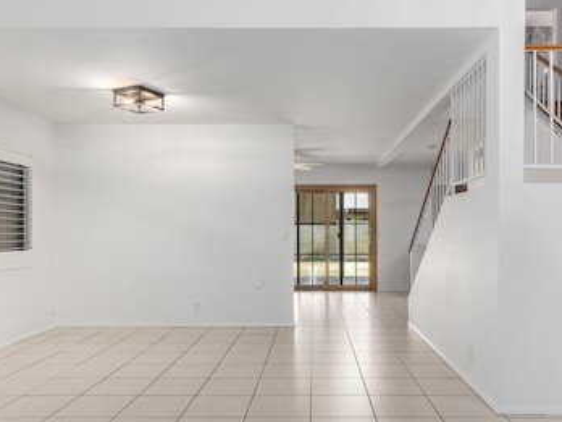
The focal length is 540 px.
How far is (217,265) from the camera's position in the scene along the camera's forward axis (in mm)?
6709

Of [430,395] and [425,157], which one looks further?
[425,157]

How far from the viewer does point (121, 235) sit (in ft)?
22.2

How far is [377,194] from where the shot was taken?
437 inches

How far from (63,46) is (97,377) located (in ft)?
8.57

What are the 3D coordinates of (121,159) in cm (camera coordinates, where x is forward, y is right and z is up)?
(678, -196, 63)

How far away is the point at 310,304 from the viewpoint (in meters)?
8.92

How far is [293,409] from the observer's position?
3598mm

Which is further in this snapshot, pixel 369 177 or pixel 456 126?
pixel 369 177

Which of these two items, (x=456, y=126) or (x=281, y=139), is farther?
(x=281, y=139)

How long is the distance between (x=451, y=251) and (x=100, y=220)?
4.25 metres

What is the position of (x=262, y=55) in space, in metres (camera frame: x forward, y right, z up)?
(4.19, -0.14, 1.19)

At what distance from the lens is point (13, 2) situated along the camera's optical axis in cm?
369

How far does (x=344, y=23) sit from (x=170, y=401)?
9.46 feet

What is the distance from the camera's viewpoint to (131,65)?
4466mm

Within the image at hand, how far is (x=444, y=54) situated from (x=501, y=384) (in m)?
2.47

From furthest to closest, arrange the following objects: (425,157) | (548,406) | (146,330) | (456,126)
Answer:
(425,157) > (146,330) > (456,126) > (548,406)

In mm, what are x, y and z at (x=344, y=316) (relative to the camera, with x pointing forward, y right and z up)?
(7662, 927, -1514)

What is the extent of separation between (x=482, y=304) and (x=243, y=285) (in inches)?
135

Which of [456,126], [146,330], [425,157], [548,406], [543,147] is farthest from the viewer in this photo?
[425,157]

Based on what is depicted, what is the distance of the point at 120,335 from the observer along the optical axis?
622 centimetres

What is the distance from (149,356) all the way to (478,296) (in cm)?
310

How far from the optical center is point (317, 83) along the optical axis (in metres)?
4.90
